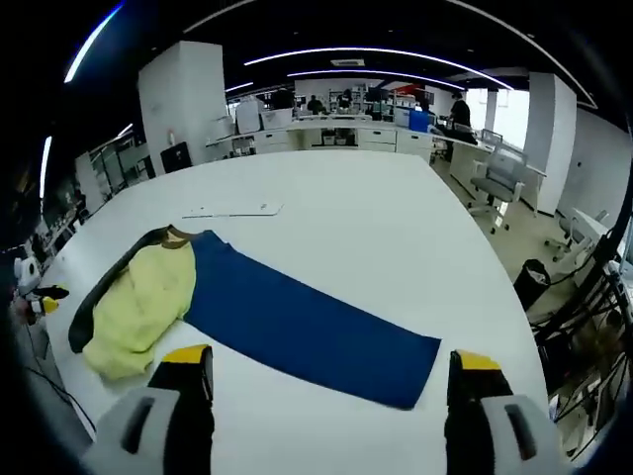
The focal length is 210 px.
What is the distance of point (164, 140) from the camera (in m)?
1.78

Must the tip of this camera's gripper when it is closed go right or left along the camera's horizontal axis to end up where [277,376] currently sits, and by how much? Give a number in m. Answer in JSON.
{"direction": "left", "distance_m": 0.061}

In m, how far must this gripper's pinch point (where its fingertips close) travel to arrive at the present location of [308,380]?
0.09

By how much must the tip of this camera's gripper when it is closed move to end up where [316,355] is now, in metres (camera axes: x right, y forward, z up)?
(-0.022, 0.066, -0.050)

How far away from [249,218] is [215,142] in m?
2.41

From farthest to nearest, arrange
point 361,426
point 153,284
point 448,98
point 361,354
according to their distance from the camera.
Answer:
1. point 448,98
2. point 153,284
3. point 361,354
4. point 361,426

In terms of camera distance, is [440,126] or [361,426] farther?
[440,126]

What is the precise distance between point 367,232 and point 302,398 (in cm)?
28.0

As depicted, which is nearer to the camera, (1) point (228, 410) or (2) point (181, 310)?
(1) point (228, 410)

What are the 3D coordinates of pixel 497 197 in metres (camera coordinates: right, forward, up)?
(1.616, 1.449, 0.524)

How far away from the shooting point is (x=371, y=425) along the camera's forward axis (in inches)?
5.32

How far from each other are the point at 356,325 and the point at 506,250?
2.02m

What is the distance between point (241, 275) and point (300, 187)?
321mm

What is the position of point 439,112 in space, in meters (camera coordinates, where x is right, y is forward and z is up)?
(3.196, 4.303, 3.991)

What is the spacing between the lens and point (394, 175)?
0.59 metres

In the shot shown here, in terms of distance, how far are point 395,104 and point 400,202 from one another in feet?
19.69

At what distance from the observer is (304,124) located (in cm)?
218.1

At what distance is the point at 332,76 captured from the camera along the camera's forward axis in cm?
436.2

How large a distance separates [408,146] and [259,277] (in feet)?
7.14

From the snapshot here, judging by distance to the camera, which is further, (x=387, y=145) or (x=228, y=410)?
(x=387, y=145)

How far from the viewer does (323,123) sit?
223.5 cm

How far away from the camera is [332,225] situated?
37.9 centimetres

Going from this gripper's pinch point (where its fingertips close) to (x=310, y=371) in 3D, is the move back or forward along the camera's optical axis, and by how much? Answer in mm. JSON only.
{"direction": "forward", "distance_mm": 53}

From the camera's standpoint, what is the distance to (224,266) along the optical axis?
30.1 cm

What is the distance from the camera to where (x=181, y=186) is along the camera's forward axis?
689 millimetres

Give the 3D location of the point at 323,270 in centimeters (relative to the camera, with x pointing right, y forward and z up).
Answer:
(-0.5, 29.1, -2.6)

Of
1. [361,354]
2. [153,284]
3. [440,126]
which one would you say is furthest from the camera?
[440,126]
